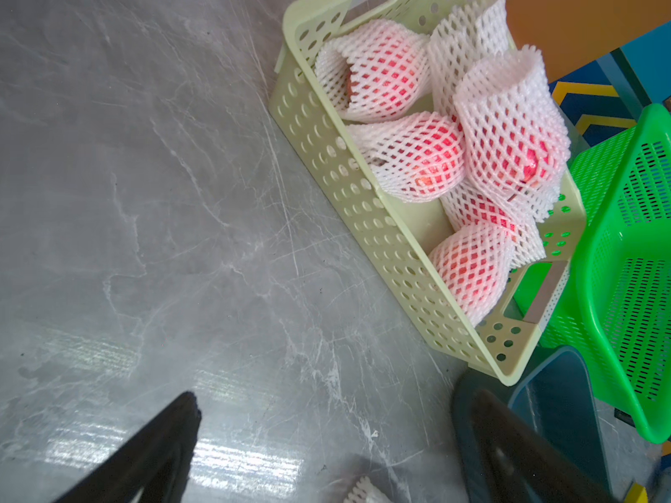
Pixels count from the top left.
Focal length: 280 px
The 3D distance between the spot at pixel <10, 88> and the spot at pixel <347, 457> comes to thirty-three centimetres.
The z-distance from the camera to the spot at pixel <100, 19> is eighteen centimetres.
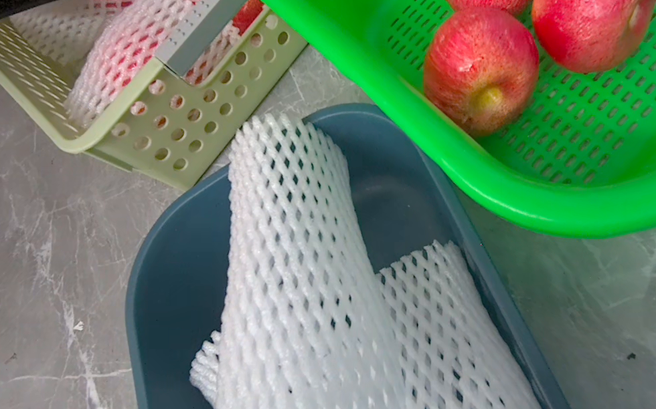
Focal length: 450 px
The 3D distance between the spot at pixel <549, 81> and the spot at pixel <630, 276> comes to eleven centimetres.
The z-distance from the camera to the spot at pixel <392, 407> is sixteen centimetres.
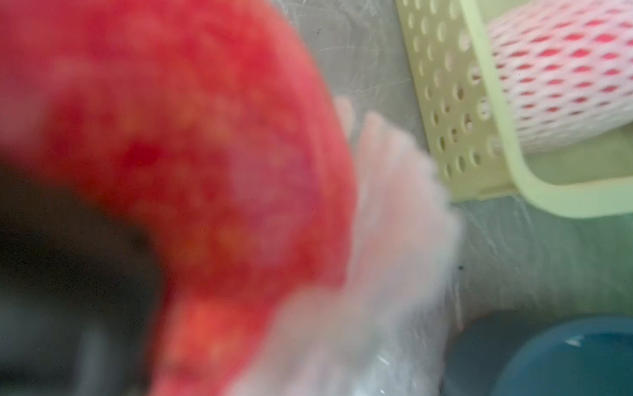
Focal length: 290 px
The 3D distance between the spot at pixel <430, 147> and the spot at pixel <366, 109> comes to five centimetres.
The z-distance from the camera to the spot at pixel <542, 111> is fifteen centimetres.
